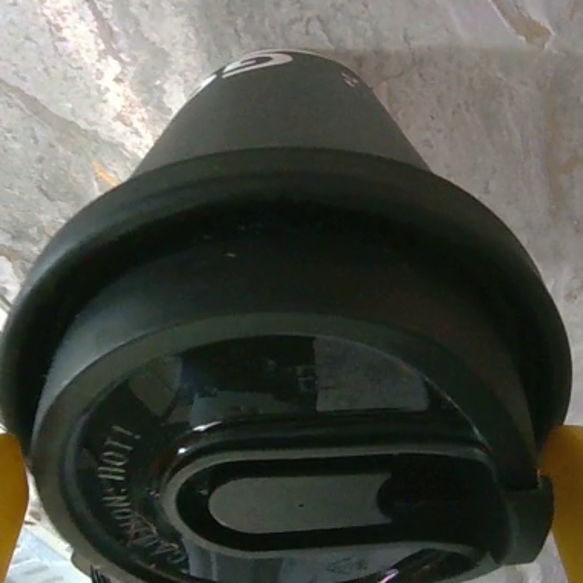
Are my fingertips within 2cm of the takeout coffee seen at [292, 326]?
no

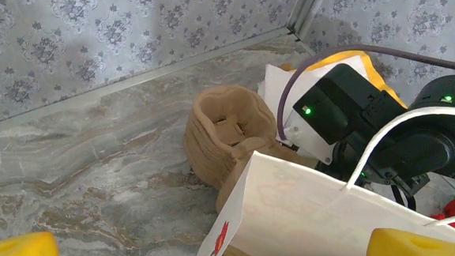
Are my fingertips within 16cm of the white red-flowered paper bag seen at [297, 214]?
no

